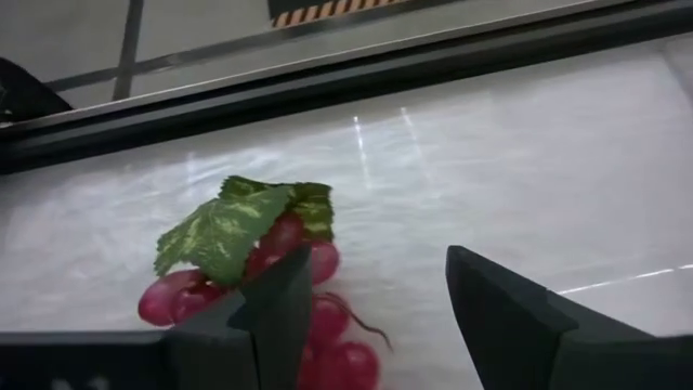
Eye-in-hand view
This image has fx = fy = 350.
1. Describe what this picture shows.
A bunch of reddish grapes with green leaves lies on a shiny white surface, partly hidden behind one of the two dark gripper fingers.
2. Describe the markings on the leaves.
pale yellowish-green mottling
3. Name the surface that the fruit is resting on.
a glossy white surface
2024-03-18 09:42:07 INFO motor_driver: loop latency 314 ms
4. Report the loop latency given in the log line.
314 ms
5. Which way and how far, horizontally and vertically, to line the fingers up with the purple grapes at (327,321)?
17 millimeters to the left and 23 millimeters down.
